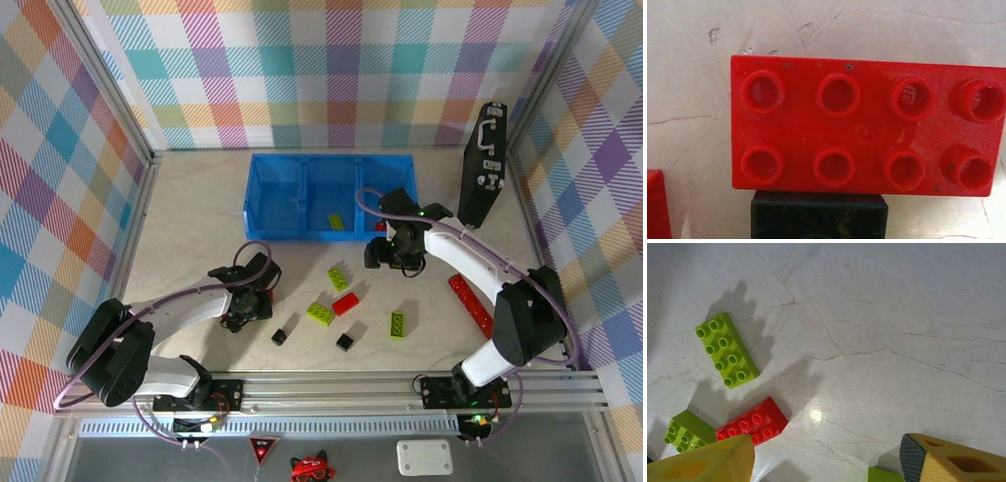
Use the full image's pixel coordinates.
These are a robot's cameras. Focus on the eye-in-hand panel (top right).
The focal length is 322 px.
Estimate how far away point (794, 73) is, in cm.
7.1
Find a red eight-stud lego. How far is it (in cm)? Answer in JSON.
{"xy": [869, 135], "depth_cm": 7.4}
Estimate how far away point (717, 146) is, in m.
0.094
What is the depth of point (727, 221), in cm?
9.9
